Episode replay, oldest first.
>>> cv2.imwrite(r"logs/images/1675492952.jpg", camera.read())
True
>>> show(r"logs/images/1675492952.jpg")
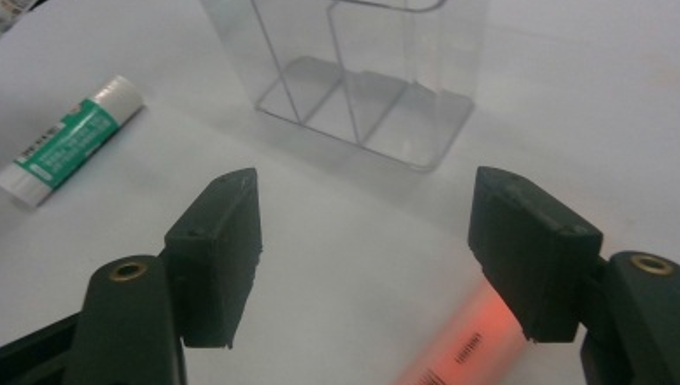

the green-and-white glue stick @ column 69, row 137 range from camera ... 9 inches
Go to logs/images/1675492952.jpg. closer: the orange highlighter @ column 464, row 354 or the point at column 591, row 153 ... the orange highlighter @ column 464, row 354
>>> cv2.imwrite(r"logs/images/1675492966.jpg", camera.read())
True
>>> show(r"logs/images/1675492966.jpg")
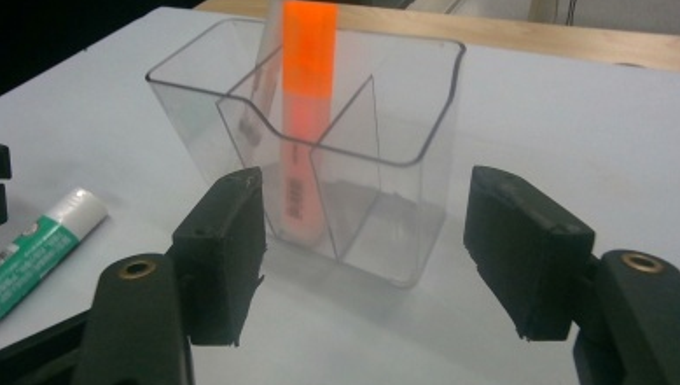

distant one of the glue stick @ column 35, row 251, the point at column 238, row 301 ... the glue stick @ column 35, row 251
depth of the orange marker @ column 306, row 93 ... 7 inches
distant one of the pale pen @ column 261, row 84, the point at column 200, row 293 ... the pale pen @ column 261, row 84
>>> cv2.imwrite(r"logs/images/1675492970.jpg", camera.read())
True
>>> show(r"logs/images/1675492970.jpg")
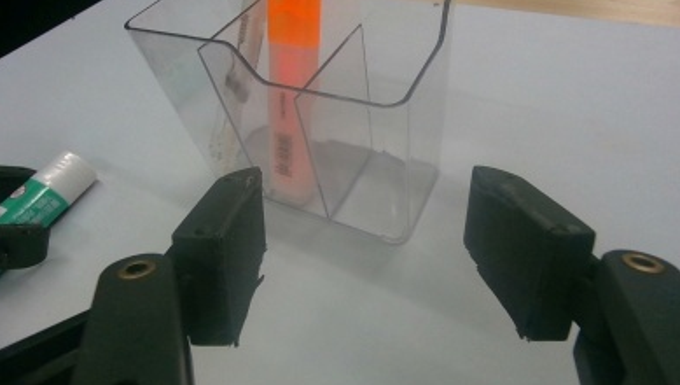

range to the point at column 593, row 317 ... 3 inches
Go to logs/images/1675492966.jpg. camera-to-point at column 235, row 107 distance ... 6 inches
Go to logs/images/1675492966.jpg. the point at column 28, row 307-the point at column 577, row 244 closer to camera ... the point at column 577, row 244
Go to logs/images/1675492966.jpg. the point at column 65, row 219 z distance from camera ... 9 inches
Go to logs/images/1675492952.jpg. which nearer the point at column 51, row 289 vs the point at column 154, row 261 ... the point at column 154, row 261
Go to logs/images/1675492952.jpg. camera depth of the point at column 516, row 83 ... 9 inches
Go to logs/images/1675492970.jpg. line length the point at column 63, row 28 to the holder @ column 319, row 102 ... 18 inches
